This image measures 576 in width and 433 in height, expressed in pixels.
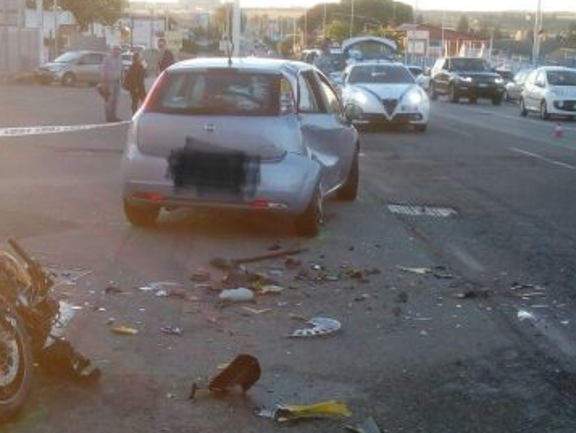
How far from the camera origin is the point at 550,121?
3118cm

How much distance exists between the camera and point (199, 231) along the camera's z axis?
33.5 feet

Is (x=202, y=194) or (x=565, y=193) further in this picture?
(x=565, y=193)

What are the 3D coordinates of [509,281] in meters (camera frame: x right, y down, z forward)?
(1.72, 0.51, 8.35)

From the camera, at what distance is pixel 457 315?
23.8 feet

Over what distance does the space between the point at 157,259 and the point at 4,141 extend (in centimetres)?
1045

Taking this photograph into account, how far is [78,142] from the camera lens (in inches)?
744

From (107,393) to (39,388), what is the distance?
0.35 metres

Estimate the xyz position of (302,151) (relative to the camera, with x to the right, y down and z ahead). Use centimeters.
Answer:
(13, -59, 976)

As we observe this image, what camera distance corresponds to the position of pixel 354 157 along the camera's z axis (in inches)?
479

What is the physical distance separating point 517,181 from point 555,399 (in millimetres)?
9978

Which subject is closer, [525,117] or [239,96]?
[239,96]

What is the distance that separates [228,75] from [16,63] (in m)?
41.7

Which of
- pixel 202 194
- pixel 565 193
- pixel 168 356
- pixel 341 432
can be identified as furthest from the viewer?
pixel 565 193

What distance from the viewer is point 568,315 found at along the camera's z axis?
7291 millimetres

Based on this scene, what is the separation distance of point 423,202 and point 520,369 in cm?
696

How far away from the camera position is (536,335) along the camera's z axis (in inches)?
267

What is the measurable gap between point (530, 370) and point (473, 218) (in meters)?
5.72

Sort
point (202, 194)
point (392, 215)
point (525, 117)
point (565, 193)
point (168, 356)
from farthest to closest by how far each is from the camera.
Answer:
point (525, 117) → point (565, 193) → point (392, 215) → point (202, 194) → point (168, 356)

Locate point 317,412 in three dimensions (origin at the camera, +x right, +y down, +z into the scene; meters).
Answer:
(0.14, 0.95, 5.18)

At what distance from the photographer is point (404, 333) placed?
6764 millimetres

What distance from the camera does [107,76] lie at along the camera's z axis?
80.5 feet
